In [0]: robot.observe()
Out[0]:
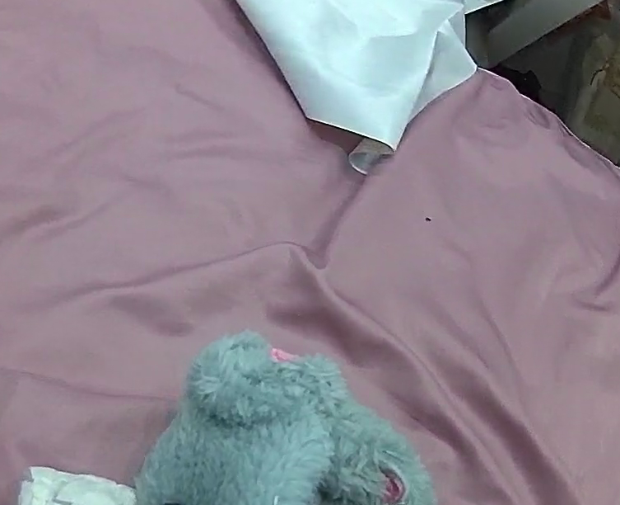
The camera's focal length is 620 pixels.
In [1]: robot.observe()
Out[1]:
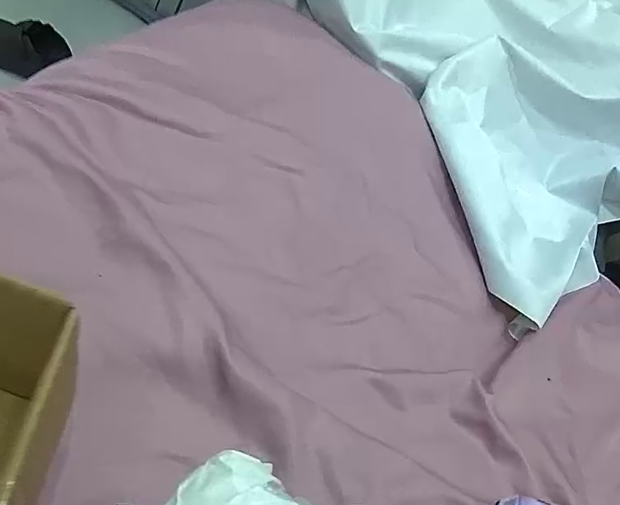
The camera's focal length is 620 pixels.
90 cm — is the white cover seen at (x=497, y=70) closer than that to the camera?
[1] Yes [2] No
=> [1] Yes
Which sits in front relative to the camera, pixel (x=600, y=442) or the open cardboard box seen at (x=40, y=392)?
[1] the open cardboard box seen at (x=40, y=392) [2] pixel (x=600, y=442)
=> [1] the open cardboard box seen at (x=40, y=392)
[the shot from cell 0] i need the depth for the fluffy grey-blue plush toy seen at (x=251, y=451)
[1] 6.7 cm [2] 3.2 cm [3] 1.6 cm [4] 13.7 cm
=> [4] 13.7 cm
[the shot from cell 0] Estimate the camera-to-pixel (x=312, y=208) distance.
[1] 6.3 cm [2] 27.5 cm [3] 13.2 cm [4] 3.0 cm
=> [2] 27.5 cm
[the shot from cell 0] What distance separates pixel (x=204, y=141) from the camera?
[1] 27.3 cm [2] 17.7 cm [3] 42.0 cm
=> [1] 27.3 cm
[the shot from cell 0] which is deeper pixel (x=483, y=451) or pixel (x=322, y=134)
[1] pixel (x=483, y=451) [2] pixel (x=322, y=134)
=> [2] pixel (x=322, y=134)
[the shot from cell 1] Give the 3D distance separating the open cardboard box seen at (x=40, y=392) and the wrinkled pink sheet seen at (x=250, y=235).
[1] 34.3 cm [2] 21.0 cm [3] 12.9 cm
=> [2] 21.0 cm
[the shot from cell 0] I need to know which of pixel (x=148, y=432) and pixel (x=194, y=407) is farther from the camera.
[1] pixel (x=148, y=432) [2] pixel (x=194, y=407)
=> [1] pixel (x=148, y=432)
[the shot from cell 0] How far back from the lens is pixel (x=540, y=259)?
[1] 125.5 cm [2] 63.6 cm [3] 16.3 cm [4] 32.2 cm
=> [4] 32.2 cm
